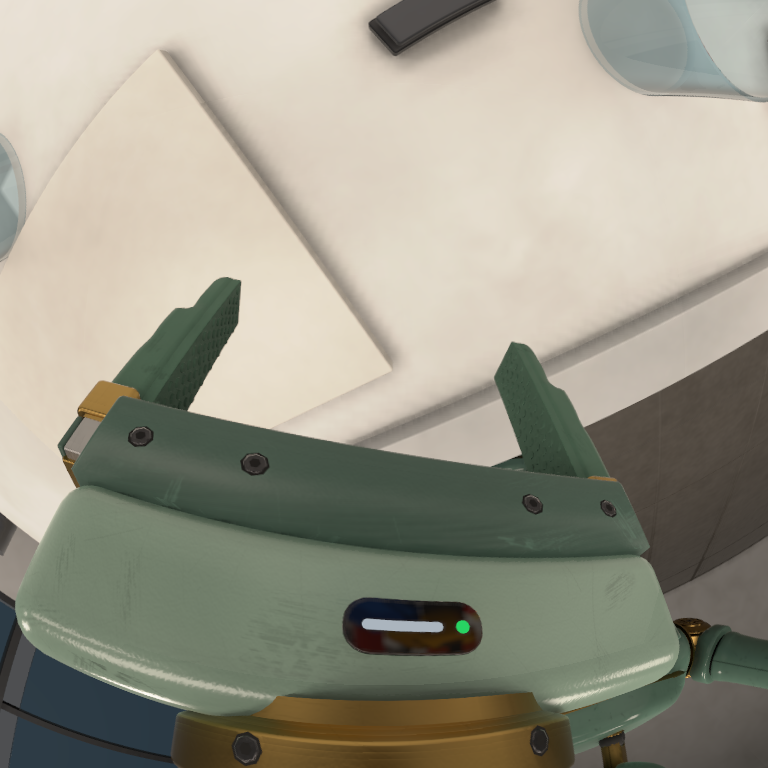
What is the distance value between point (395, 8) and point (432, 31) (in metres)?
0.026

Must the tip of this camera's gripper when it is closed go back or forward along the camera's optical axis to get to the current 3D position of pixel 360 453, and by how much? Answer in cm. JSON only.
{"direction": "back", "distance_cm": 8.5}

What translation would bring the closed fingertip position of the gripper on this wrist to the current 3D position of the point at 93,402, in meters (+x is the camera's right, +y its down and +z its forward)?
(-0.061, 0.026, -0.084)

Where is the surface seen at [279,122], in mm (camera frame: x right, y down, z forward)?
(-64, -161, 193)

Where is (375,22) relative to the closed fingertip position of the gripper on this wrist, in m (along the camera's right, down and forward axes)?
(-0.002, -0.178, -0.006)

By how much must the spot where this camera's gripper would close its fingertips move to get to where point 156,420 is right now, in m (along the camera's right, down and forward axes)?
(-0.037, 0.028, -0.092)

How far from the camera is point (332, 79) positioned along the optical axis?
0.581ft

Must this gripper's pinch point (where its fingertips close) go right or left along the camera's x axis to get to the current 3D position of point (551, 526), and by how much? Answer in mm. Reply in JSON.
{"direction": "right", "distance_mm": 34}

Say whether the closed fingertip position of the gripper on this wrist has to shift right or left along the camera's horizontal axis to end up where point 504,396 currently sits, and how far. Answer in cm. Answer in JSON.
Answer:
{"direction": "right", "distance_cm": 5.2}

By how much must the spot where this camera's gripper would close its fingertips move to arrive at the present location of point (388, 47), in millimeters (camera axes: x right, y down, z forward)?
(6, -168, 6)

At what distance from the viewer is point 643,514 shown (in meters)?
2.174

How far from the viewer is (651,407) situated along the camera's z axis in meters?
1.535

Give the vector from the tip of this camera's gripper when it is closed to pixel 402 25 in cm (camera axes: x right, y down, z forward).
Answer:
(1.3, -16.8, -1.1)

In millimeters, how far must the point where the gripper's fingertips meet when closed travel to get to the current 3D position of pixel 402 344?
146

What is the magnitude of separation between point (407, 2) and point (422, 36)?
24 mm

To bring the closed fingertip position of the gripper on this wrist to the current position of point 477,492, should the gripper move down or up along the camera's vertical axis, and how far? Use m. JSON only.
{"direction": "down", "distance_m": 0.041}

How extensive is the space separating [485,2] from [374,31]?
6.7cm

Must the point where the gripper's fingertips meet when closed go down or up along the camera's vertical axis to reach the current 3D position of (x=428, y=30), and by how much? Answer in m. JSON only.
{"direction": "up", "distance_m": 0.175}

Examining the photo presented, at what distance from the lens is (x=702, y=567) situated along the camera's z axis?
330.7 cm

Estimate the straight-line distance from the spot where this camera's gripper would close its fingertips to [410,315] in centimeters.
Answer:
13.4
